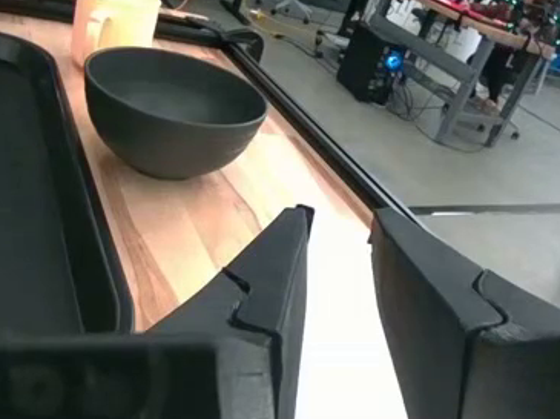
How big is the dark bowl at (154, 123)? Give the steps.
Real size: about 12.5 cm
Edge pixels: (86, 90), (250, 141)
Size in the image = sqrt((250 - 86)^2 + (141 - 90)^2) = 172 px
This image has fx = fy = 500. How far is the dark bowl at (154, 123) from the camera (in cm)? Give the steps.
Distance = focal length * real size / size in the image = 500 * 12.5 / 172 = 36.3 cm
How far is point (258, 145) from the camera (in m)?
0.506
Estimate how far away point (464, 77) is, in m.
3.091
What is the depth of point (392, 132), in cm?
305.1
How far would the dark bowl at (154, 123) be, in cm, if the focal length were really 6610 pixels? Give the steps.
Distance = focal length * real size / size in the image = 6610 * 12.5 / 172 = 480.4 cm
